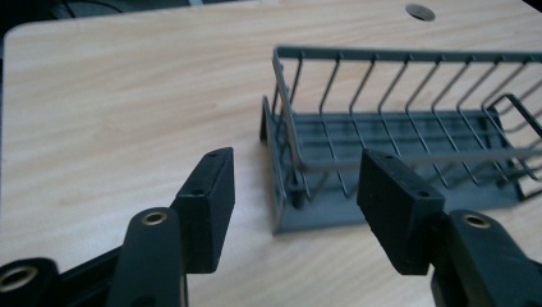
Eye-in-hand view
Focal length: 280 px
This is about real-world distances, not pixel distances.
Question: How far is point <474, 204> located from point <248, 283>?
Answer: around 20.9 cm

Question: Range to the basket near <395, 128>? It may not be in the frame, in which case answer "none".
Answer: around 25.8 cm

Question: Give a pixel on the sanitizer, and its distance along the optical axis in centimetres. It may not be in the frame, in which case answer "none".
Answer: none

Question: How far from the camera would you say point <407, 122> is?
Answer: around 26.2 cm

